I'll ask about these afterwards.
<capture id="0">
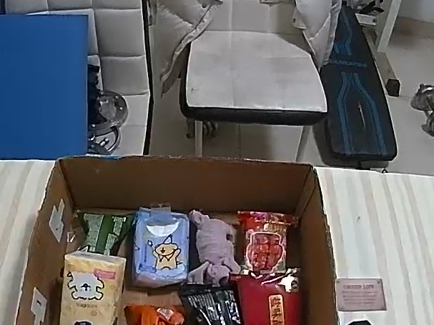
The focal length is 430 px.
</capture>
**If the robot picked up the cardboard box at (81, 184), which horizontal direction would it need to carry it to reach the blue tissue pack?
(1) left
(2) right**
(2)

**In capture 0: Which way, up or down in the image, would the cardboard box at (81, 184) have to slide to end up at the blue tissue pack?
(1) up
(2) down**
(2)

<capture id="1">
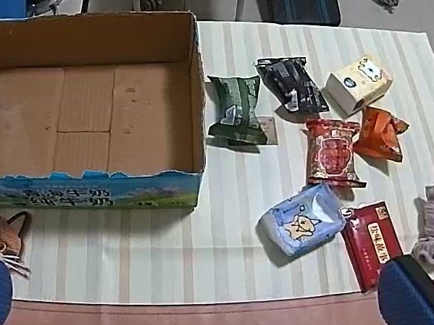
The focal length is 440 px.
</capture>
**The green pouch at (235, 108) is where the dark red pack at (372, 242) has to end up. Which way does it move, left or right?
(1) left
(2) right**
(1)

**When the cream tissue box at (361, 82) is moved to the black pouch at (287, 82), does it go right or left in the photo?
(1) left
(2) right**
(1)

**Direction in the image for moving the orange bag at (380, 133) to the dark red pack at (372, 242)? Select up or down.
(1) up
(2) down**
(2)

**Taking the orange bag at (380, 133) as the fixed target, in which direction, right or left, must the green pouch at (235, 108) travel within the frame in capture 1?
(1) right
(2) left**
(1)

